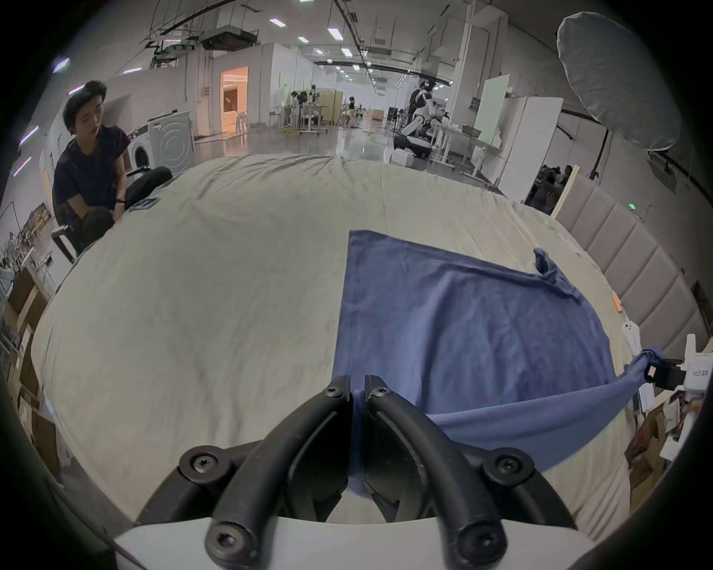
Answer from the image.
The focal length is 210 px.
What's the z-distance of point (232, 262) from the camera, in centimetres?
29.9 cm
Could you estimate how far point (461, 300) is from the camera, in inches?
12.0 in
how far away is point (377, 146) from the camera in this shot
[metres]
3.673 m
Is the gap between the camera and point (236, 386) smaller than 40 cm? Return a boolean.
true
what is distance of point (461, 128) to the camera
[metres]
2.722 m
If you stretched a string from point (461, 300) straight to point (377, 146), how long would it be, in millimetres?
4413 mm
